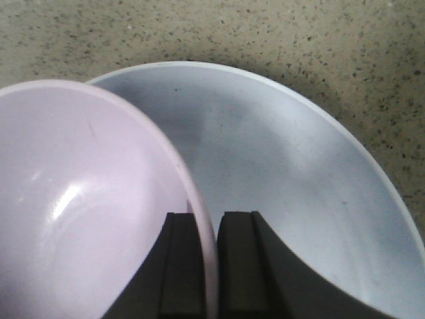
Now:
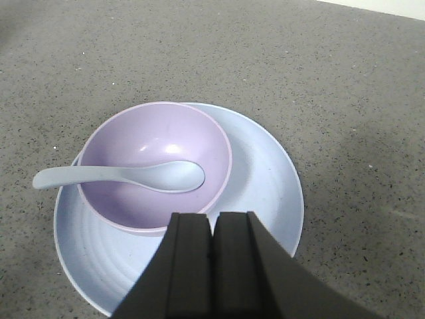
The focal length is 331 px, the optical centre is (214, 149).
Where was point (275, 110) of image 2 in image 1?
[349, 36]
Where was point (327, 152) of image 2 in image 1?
out of view
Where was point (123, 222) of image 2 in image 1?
out of view
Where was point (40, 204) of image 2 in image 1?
out of view
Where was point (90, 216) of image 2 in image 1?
out of view
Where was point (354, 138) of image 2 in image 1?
out of view
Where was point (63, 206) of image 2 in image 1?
out of view
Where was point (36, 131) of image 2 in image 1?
out of view
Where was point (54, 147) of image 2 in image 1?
out of view
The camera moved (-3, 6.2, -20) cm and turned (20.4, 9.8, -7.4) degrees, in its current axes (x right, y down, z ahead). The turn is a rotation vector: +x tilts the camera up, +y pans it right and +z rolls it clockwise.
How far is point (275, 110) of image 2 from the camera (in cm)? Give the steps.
In image 1: (349, 36)
Lens distortion: small
Corrected for the turn = (349, 36) rotated by (-20.4, -9.8, 7.4) degrees = (287, 173)
Parallax in y = 173 - 110 = 63 px
Pixels from centre = 173 - 149 = 24 px
Depth = (focal length * move down - pixels from centre * move ahead) / parallax = (331 * 6.2 - 24 * (-20)) / 63 = (2052.2 - (-480)) / 63 = 2532.2 / 63 = 40.2 cm
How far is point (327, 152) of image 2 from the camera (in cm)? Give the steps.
In image 1: out of view, so can't triangulate
Estimated depth ~ 36.1 cm
